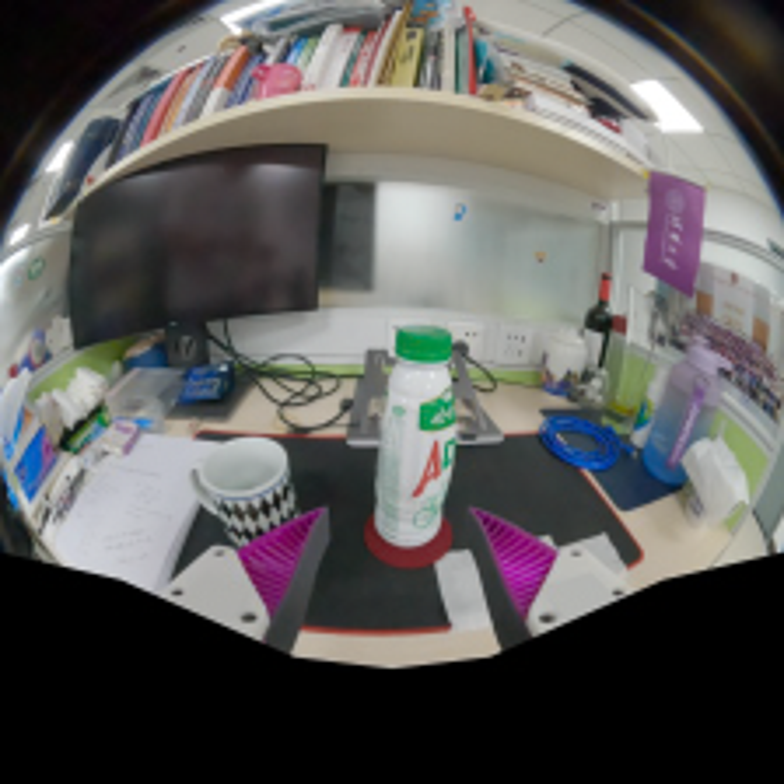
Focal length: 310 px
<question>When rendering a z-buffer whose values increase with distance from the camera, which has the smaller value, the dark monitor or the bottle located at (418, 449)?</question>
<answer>the bottle</answer>
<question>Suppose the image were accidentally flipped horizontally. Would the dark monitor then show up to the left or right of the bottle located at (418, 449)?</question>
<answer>right</answer>
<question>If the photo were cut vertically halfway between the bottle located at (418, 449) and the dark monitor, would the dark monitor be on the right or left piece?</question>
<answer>left</answer>
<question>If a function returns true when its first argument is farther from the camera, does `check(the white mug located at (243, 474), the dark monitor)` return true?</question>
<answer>no</answer>
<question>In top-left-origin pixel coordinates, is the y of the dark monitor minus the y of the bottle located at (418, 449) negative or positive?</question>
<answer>negative</answer>
